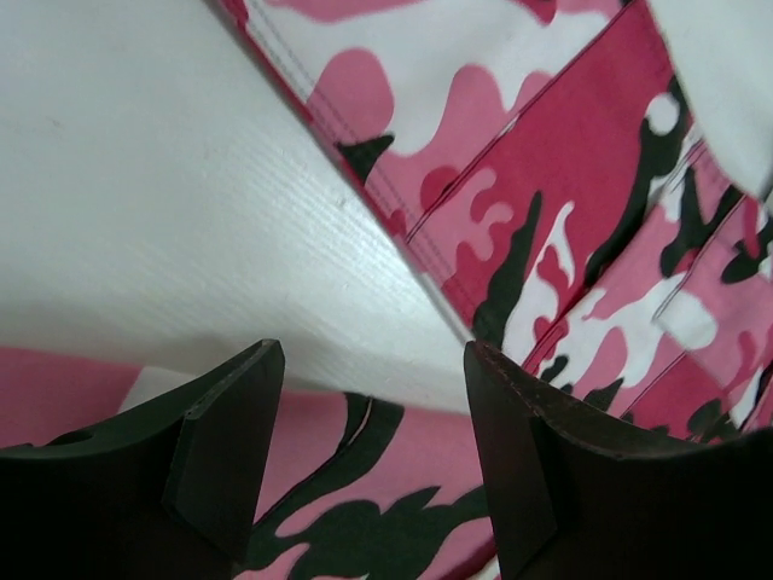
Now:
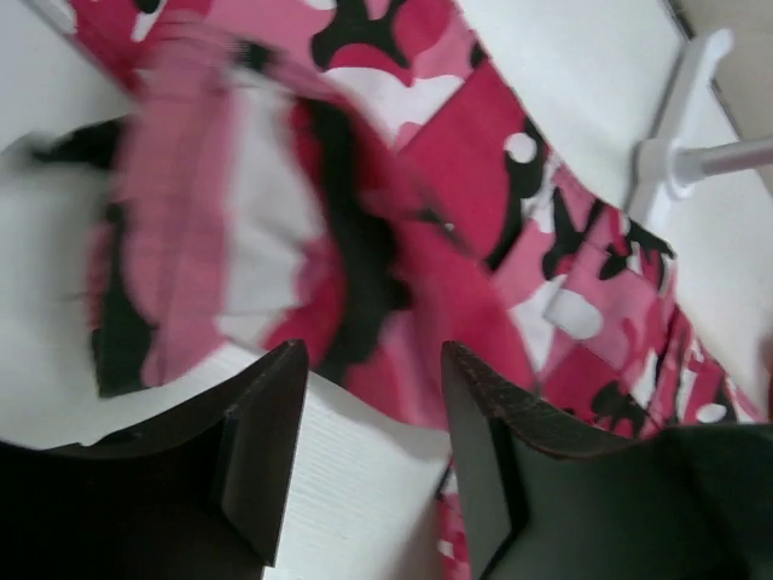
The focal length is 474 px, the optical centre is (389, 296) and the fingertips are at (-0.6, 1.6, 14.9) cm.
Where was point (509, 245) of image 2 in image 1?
[631, 234]
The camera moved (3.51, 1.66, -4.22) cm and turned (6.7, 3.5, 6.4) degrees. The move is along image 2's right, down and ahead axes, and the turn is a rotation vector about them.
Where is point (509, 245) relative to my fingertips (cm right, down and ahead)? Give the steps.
Match in image 1: (631, 234)
Lens distortion: small
Without the rotation = (631, 234) rotated by (-6.7, -3.5, -6.4) degrees = (588, 267)
Shift in x = 588 - 509 = 79 px
Pixels from centre = 588 - 389 = 199 px
Depth = (focal length * move right - pixels from centre * move ahead) / shift = (474 * 3.51 - 199 * (-4.22)) / 79 = (1663.74 - (-839.78)) / 79 = 2503.52 / 79 = 31.7 cm
Right of the camera = (x - centre x) * depth / focal length = (509 - 389) * 31.7 / 474 = 8.0 cm
Down from the camera = (y - centre y) * depth / focal length = (245 - 296) * 31.7 / 474 = -3.4 cm
From the fingertips = (right, down, depth) - fingertips = (8.0, -3.4, 31.7) - (-0.6, 1.6, 14.9) = (8.6, -5.0, 16.8) cm
Between the fingers? no
